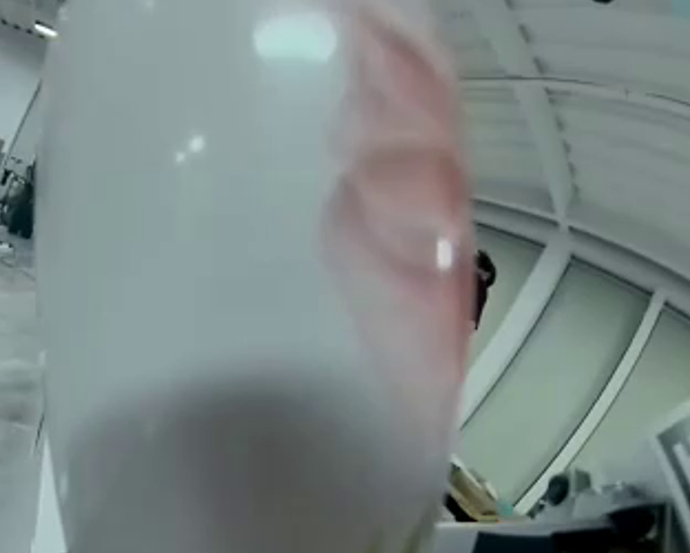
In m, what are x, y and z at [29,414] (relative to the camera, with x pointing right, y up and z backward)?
(-1.172, -0.468, -0.807)

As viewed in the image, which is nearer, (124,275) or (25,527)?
(124,275)

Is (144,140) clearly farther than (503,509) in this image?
No

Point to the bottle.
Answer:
[246,350]

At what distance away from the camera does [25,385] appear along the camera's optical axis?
0.922 metres

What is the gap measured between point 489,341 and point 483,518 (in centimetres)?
189.9

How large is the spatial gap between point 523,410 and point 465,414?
0.550 metres

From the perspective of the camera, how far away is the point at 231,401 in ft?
0.161

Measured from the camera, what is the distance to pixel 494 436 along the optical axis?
313.2 cm

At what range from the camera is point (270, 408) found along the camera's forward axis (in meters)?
0.051

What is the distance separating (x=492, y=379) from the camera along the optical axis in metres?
3.321

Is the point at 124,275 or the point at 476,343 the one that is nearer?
the point at 124,275

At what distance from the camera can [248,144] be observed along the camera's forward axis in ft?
0.201

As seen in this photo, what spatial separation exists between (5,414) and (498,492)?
3816 millimetres

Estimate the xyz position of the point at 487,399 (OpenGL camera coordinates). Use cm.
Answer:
(147.7, -111.9, -332.4)

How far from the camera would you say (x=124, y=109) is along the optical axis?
2.20 inches

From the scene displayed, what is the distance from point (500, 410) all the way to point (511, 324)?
831mm

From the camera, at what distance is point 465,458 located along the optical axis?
3.148 m
